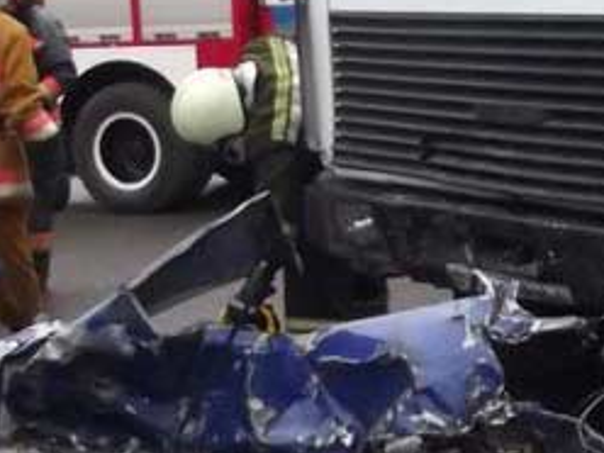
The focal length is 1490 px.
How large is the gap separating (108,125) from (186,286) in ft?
24.7

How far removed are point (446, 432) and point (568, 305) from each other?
1.77 metres

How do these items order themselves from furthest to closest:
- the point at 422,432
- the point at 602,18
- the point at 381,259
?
1. the point at 381,259
2. the point at 602,18
3. the point at 422,432

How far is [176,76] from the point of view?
10.3 metres

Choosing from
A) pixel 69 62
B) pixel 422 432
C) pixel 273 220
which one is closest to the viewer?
pixel 422 432

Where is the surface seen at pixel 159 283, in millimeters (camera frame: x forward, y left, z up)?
(3142, 302, -121)

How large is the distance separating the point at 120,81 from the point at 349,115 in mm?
5746

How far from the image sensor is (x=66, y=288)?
8.10 meters

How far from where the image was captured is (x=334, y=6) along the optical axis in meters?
5.05

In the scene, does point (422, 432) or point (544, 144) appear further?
point (544, 144)

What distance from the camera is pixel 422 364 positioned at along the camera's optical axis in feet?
8.96

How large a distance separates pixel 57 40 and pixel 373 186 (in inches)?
114

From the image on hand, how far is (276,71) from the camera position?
5.35 metres

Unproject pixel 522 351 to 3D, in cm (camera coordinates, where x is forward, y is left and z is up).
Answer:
(517, -76, -43)

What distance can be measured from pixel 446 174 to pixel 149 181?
19.2 feet

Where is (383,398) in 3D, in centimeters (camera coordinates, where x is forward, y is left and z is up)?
(270, -15, -31)

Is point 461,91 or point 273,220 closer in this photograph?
point 273,220

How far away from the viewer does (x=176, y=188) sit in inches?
405

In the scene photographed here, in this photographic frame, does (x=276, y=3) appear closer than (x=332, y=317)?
No

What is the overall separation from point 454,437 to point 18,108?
3.10 m

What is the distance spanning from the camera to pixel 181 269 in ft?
10.4

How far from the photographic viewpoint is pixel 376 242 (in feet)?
16.1

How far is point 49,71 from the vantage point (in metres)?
7.28
